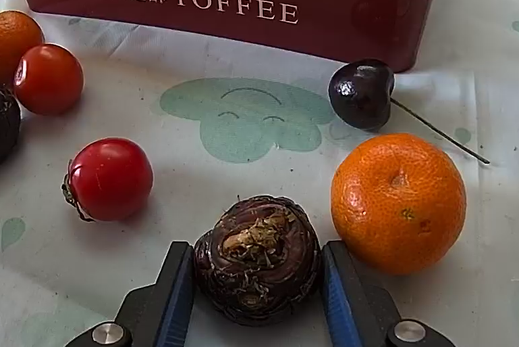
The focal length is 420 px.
how wide would u say the dark purple knobbly fruit at (260, 261) is
Measure in inches.
About 1.4 inches.
